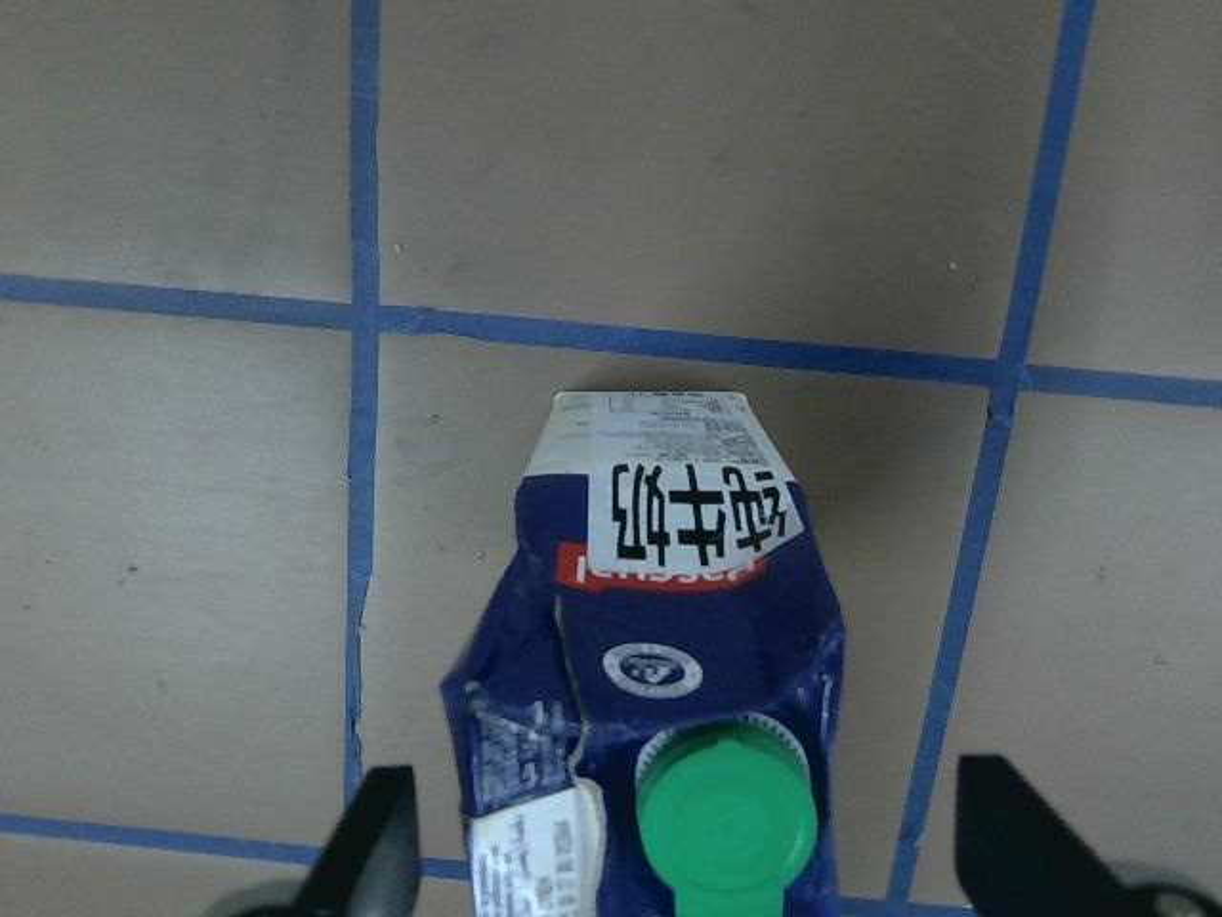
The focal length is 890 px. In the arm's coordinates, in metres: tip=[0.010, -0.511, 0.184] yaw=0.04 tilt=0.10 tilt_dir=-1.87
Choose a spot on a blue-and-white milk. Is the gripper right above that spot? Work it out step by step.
Blue-and-white milk: pixel (669, 554)
Spot straight below the gripper: (680, 778)
Gap right in the picture ≈ -0.001 m
Gap up in the picture ≈ 0.028 m
Picture right, in the arm's axes = (cos(yaw), sin(yaw)) = (cos(0.04), sin(0.04)) = (0.999, 0.040)
Picture up, in the arm's axes = (-sin(yaw), cos(yaw)) = (-0.040, 0.999)
Move = gap right · picture right + gap up · picture up = -0.001 · (0.999, 0.040) + 0.028 · (-0.040, 0.999) = (-0.002, 0.028) m
Goal = tip + move = (0.010, -0.511) + (-0.002, 0.028) = (0.008, -0.483) m
Distance to move = √((-0.002)² + 0.028²) = 0.028 m
Lined up (within 0.02 m)? 0.028 ≥ 0.02, so no
